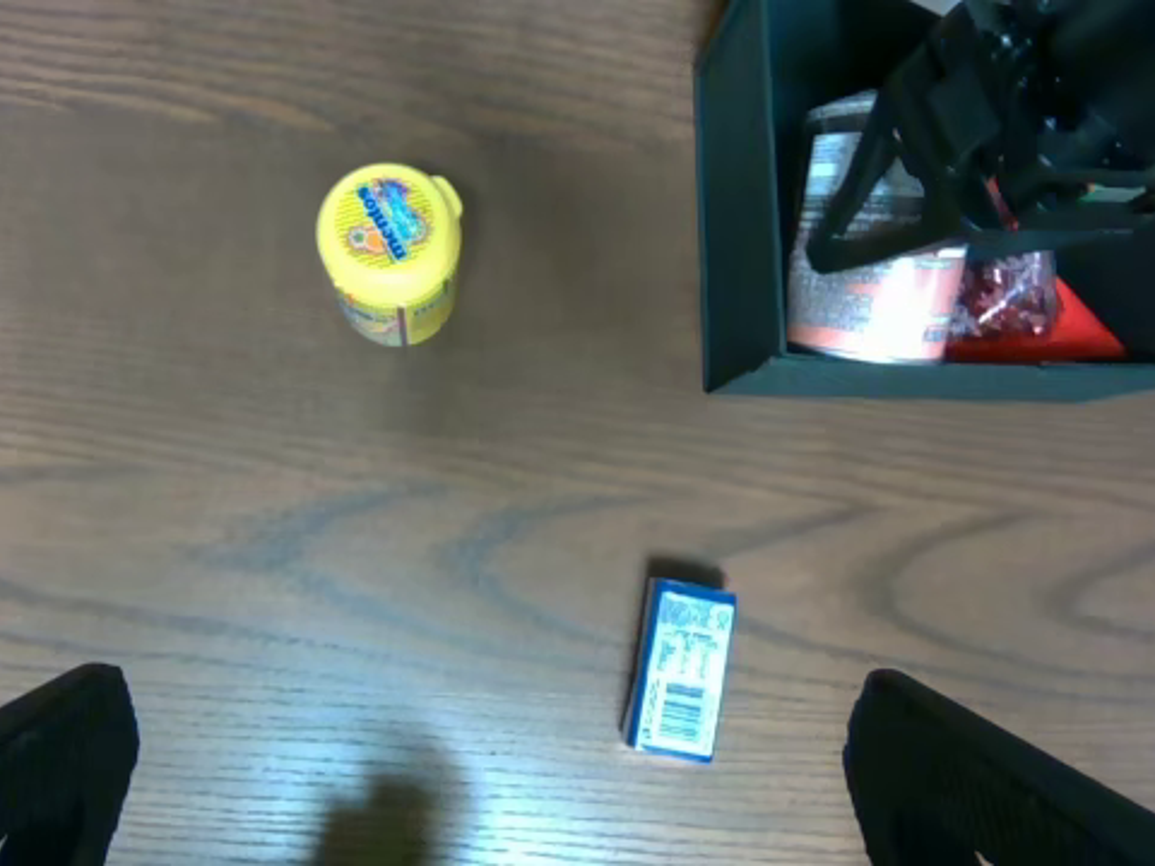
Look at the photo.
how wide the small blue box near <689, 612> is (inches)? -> 1.5 inches.
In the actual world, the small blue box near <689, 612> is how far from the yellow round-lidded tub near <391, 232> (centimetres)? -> 21.2 centimetres.
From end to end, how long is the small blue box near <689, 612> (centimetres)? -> 7.5 centimetres.
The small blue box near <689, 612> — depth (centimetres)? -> 35.5 centimetres.
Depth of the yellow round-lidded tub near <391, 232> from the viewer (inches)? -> 11.8 inches.
